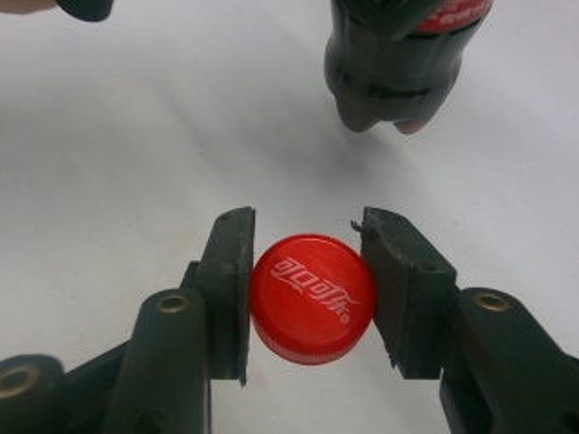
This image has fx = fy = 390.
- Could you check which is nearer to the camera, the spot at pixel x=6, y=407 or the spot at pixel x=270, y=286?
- the spot at pixel x=6, y=407
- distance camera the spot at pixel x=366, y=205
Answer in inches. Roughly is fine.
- ~9 inches
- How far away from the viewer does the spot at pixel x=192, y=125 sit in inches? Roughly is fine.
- ~10 inches
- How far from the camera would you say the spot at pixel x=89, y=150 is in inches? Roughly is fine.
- ~10 inches
